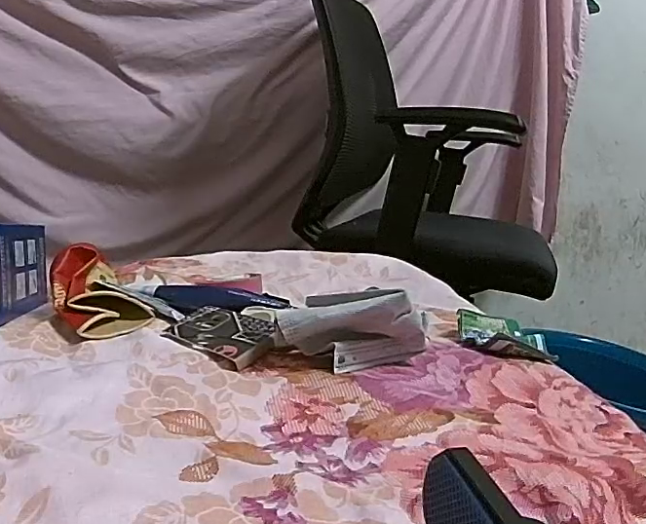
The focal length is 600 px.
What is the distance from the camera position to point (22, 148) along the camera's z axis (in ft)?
3.773

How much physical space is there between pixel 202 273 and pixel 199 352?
7.58 inches

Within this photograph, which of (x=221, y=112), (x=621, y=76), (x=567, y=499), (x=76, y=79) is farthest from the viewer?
(x=621, y=76)

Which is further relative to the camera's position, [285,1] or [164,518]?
[285,1]

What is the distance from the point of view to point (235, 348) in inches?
14.61

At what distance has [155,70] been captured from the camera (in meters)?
1.216

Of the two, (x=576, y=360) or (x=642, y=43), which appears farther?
(x=642, y=43)

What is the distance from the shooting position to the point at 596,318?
182.6 centimetres

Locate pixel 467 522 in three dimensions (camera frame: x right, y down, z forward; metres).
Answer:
(0.027, 0.044, 0.095)

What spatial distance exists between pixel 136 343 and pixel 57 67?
3.254 ft

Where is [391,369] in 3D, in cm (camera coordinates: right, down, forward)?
(4.5, 6.7, 37.8)

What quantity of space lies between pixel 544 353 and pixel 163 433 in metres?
0.290

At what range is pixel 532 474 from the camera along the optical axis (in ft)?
0.862

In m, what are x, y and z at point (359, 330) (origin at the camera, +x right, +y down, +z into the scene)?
(0.023, 0.042, 0.368)

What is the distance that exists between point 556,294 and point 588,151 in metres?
0.436

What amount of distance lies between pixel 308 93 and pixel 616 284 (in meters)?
1.210

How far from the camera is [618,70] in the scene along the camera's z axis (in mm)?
1661

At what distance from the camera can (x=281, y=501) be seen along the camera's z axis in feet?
0.796

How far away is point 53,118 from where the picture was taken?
114.4 cm

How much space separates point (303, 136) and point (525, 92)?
2.061ft

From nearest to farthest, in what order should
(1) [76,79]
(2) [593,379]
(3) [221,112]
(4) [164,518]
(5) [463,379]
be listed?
(4) [164,518] < (5) [463,379] < (2) [593,379] < (1) [76,79] < (3) [221,112]

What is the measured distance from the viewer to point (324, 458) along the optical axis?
0.284 meters

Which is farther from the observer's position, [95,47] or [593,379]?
[95,47]
